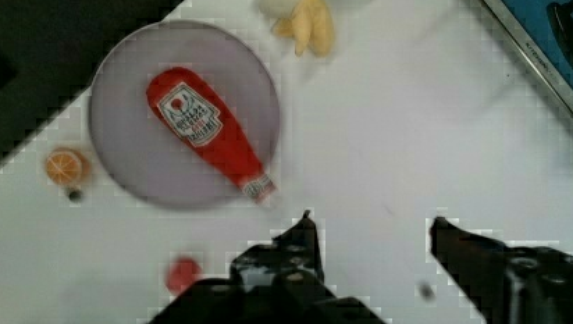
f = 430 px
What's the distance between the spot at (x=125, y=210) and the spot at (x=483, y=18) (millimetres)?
Just about 541 millimeters.

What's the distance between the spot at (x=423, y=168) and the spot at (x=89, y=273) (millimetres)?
Just about 467 millimeters.

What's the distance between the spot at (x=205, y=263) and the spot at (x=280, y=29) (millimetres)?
Just about 327 millimeters.

